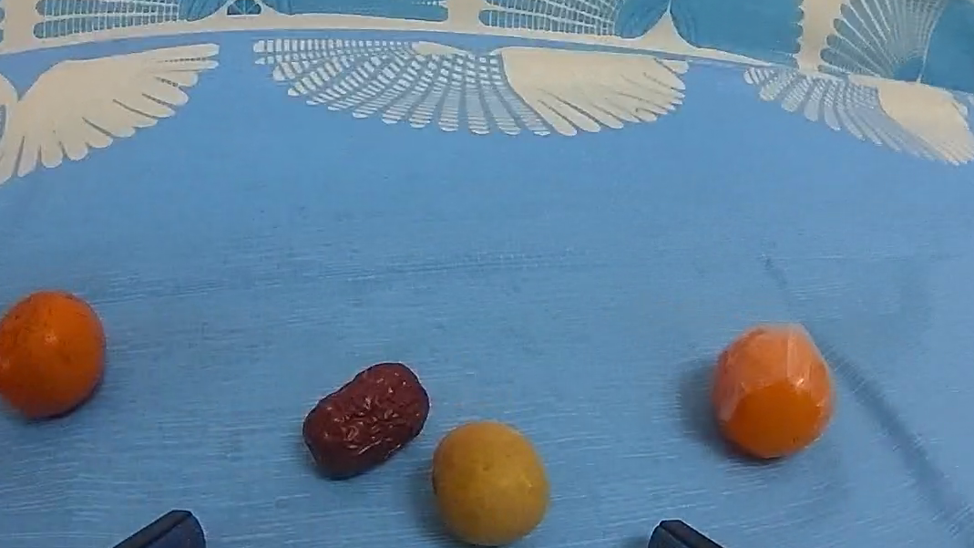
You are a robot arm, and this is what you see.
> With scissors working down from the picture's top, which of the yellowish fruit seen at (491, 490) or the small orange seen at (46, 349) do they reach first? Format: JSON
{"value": "the small orange"}
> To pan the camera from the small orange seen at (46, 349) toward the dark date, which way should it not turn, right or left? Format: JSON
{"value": "left"}
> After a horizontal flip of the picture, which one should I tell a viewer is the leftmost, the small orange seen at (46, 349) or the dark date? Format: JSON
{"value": "the dark date"}
